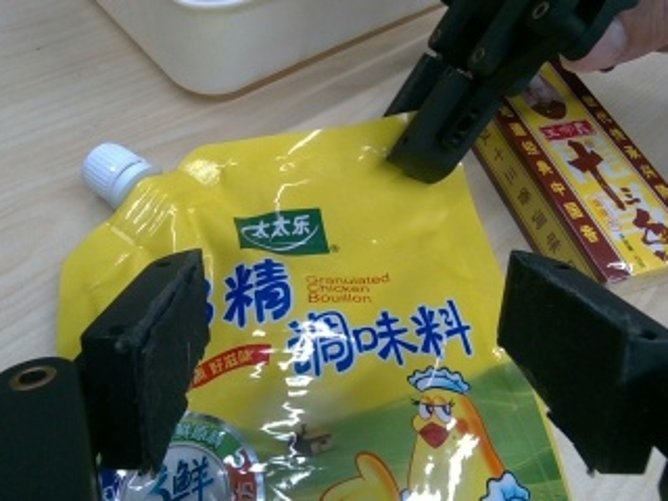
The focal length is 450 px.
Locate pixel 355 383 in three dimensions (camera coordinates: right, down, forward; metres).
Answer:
(0.006, 0.038, 0.129)

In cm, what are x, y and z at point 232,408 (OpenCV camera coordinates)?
(-2.8, 4.3, 12.3)

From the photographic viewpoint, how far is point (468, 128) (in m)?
0.164

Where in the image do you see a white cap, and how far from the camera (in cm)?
[115,168], 15.6 cm

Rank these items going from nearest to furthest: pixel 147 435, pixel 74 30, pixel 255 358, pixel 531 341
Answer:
pixel 147 435 < pixel 531 341 < pixel 255 358 < pixel 74 30

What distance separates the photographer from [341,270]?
0.510 feet

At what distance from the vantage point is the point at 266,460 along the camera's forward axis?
11.6 centimetres

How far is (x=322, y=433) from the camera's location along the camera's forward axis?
121 mm

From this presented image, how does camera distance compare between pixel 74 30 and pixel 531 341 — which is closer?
pixel 531 341

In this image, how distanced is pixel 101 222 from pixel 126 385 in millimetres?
121

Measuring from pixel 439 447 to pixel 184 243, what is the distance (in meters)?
0.101

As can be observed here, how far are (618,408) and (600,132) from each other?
6.77 inches

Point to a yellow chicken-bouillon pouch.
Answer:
[343, 345]

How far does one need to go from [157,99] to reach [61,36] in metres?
0.063

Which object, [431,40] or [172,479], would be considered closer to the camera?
[172,479]

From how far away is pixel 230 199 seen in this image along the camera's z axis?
0.166 m

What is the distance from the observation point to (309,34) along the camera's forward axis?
0.205m

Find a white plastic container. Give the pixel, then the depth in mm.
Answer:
(270, 40), 189 mm

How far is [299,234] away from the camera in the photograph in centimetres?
16.2

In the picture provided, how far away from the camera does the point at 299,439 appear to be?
0.392 ft
